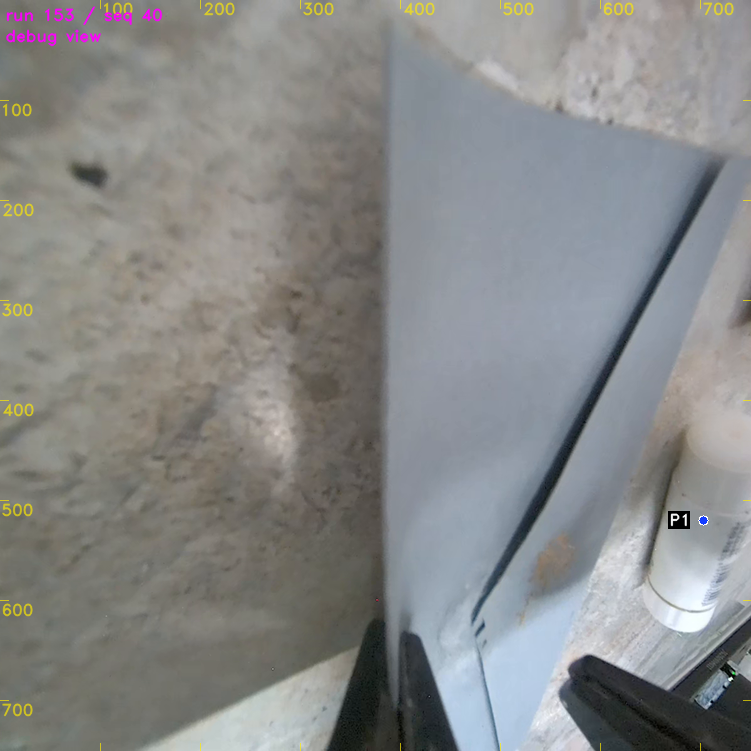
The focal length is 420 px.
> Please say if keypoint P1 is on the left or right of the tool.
right
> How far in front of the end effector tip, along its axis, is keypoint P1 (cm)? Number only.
4.9
